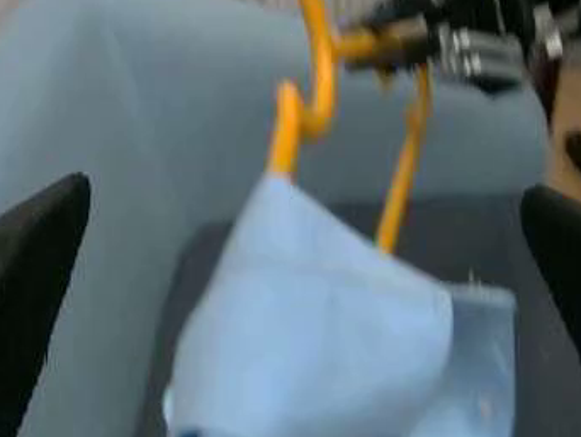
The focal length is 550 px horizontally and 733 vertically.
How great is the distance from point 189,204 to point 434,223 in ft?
1.256

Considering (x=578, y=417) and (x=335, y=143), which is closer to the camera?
(x=578, y=417)

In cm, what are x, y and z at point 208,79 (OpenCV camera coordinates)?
(-11.8, -14.8, 77.3)

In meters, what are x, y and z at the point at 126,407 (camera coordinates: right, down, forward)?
(-0.219, 0.188, 0.728)

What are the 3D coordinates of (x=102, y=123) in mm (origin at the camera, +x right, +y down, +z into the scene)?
(-251, -95, 721)

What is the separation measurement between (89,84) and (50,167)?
120mm

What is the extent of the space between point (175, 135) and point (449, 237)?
16.42 inches

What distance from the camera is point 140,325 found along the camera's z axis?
2.543ft

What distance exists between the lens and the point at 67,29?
687 mm

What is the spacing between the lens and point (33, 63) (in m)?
0.634

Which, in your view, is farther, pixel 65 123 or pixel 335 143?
pixel 335 143

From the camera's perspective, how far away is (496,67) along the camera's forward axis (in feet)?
1.195

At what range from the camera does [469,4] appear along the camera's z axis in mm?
358

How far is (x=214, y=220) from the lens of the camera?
91.2 cm

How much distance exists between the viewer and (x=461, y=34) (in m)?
0.357

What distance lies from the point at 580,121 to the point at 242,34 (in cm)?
108.4

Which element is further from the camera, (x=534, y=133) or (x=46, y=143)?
(x=534, y=133)

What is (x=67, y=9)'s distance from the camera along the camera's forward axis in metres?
0.703

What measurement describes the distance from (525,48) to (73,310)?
0.518m

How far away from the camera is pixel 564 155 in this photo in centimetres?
140.8
